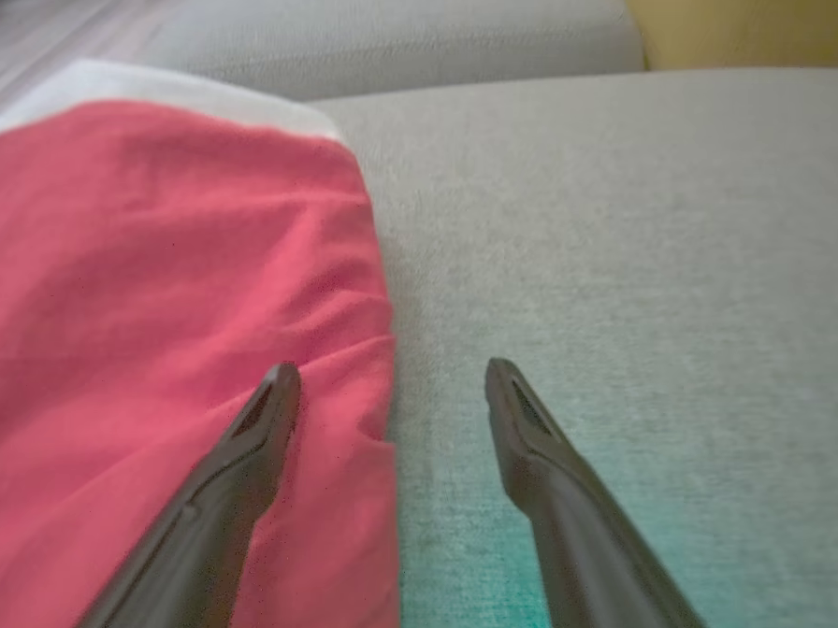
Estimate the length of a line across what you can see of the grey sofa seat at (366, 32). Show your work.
True size: about 50.9 cm
Edges: (160, 32), (637, 32)
Size in pixels = 637 - 160 = 477 px
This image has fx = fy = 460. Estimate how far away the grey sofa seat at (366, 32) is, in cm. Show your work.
Distance from the camera = focal length * true size / size in pixels = 460 * 50.9 / 477 = 49.1 cm
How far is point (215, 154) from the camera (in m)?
0.125
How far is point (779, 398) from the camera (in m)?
0.126
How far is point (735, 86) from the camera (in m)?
0.257
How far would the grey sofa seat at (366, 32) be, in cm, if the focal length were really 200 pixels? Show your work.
Distance from the camera = focal length * true size / size in pixels = 200 * 50.9 / 477 = 21.3 cm
